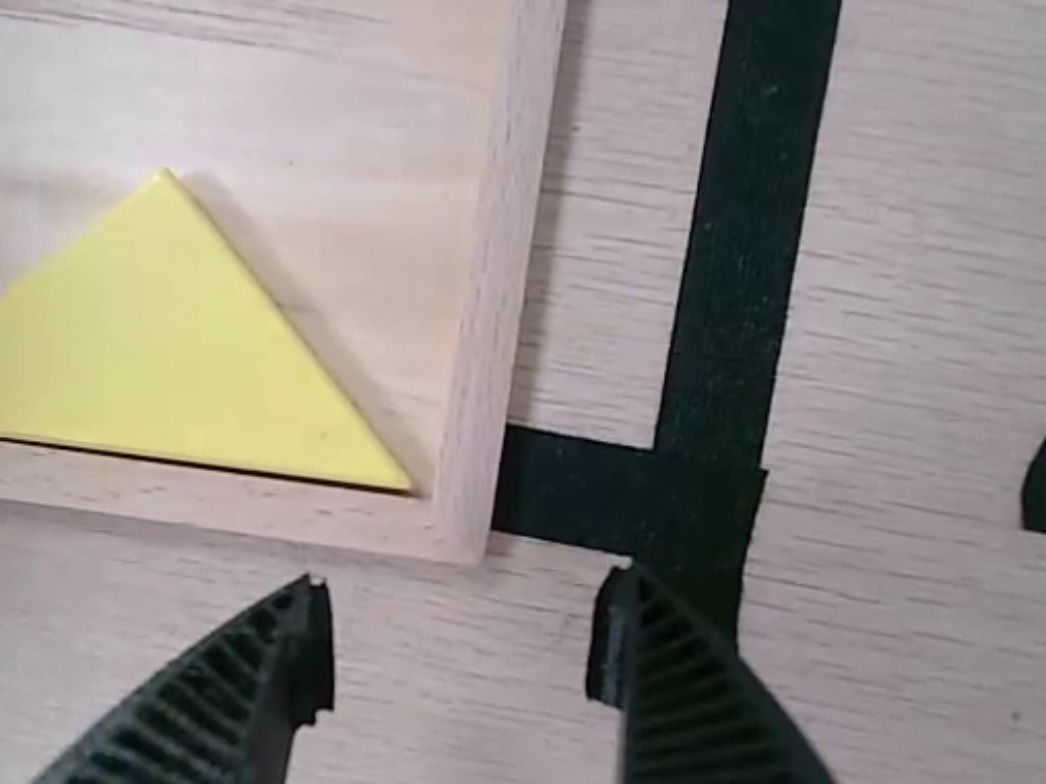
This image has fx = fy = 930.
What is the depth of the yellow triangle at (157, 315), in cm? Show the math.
Actual size ~ 4.8 cm
Opposite edges: (138, 457), (176, 177)
Apparent size = sqrt((176 - 138)**2 + (457 - 177)**2) = 283 px
Distance from the camera = focal length * actual size / apparent size = 930 * 4.8 / 283 = 15.8 cm
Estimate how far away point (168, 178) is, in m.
0.158
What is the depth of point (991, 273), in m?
0.159
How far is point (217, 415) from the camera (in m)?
0.158
